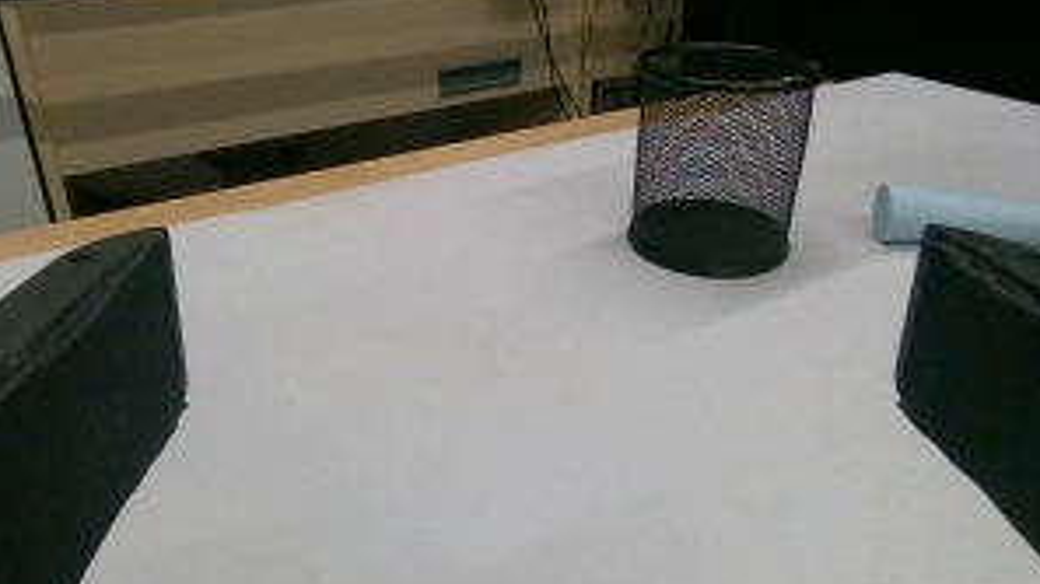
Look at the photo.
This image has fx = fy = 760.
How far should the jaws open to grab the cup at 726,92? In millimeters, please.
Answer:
75 millimetres
